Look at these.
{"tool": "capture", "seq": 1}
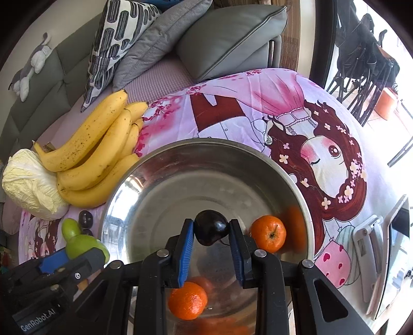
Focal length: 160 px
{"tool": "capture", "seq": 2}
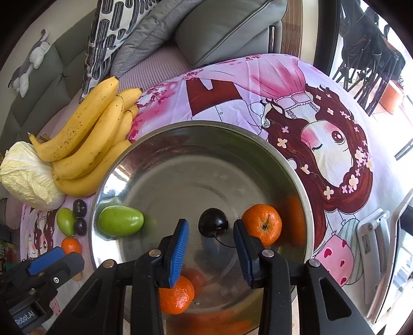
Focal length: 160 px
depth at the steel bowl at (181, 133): 0.172 metres
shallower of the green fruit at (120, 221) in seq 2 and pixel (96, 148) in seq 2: the green fruit at (120, 221) in seq 2
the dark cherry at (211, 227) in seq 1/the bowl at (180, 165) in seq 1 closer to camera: the dark cherry
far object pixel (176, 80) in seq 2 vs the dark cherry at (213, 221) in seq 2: pixel (176, 80) in seq 2
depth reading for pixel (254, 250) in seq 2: 0.079 metres
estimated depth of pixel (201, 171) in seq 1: 0.199 metres
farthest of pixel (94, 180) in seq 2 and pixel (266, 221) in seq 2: pixel (94, 180) in seq 2
